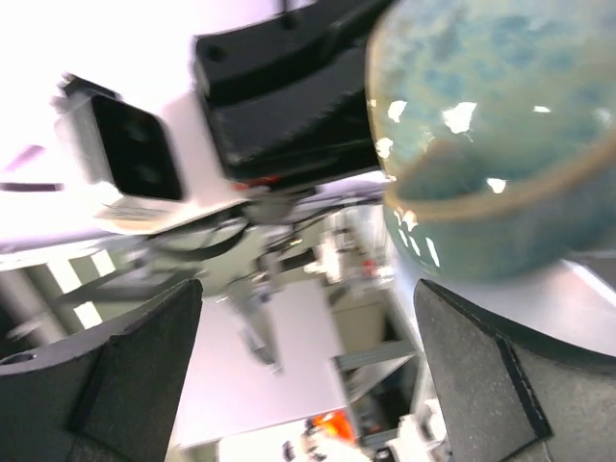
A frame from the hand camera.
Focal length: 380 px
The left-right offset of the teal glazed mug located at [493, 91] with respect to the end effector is 4.4 cm right.
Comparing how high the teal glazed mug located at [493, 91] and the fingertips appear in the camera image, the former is higher.
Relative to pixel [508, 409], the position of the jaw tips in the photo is higher.
